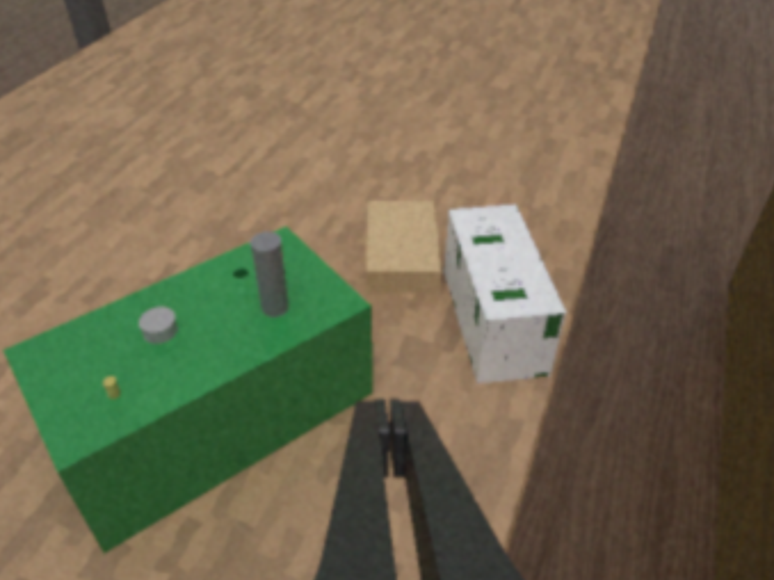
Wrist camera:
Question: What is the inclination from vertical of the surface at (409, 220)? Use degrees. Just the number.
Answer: 90

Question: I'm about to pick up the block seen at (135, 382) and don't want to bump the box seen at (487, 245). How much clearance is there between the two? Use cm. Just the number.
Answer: 6

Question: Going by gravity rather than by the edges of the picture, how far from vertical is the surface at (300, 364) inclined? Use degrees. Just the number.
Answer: 0

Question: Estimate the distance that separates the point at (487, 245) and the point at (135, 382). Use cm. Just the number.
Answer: 22

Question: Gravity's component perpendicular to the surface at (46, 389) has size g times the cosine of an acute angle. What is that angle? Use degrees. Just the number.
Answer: 0

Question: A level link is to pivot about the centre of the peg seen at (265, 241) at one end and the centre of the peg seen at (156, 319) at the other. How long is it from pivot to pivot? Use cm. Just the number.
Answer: 6

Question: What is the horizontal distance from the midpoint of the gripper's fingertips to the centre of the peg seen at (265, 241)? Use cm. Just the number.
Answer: 18

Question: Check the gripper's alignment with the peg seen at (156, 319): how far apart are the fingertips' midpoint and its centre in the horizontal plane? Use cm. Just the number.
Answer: 19

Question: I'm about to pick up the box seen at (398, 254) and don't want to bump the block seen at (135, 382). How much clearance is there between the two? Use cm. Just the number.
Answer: 5

